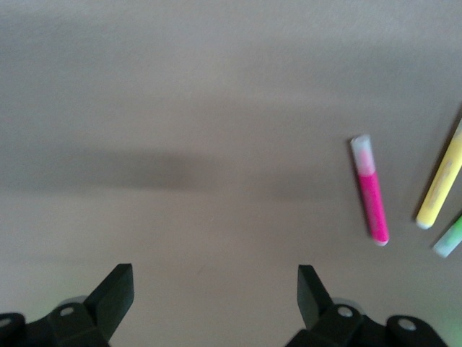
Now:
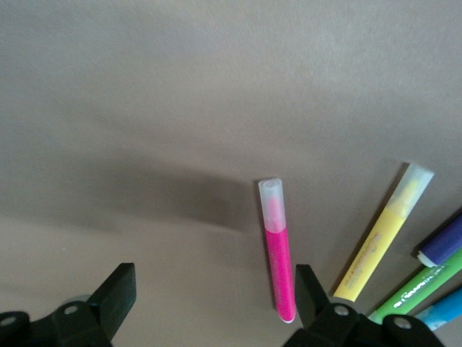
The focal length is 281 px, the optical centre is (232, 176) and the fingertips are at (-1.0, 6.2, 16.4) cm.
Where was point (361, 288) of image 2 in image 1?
[440, 206]
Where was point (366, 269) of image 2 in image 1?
[443, 190]
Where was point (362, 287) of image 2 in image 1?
[440, 205]
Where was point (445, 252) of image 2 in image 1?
out of view
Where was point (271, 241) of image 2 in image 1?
[365, 183]
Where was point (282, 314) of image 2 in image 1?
[378, 236]
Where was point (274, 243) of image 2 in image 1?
[367, 184]
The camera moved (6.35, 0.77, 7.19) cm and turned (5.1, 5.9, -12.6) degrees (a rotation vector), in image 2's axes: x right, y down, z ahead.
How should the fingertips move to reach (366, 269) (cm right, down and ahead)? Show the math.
In image 1: (443, 190)
Lens distortion: small
With the camera's turn undone = (443, 190) rotated by (-5.1, -5.9, 12.6) degrees = (394, 254)
Disparity in x = 394 - 366 = 28 px
Pixels from centre = 394 - 232 = 162 px
Depth = (focal length * move right - pixels from centre * move ahead) / disparity = (281 * 6.35 - 162 * 7.19) / 28 = (1784.35 - 1164.78) / 28 = 619.57 / 28 = 22.1 cm
Right of the camera = (x - centre x) * depth / focal length = (366 - 232) * 22.1 / 281 = 10.5 cm
Down from the camera = (y - centre y) * depth / focal length = (269 - 176) * 22.1 / 281 = 7.3 cm
Offset = (right, down, depth) - fingertips = (10.5, 7.3, 22.1) - (-1.0, 6.2, 16.4) = (11.5, 1.1, 5.7) cm
If I closed now, would that point be between the fingertips? no
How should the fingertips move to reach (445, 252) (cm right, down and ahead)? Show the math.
In image 1: out of view, so can't triangulate
Estimated depth: about 20.6 cm
Right of the camera: about 15.8 cm
Down from the camera: about 5.6 cm
Offset = (right, down, depth) - fingertips = (15.8, 5.6, 20.6) - (-1.0, 6.2, 16.4) = (16.8, -0.6, 4.2) cm
If I closed now, would that point be between the fingertips? no
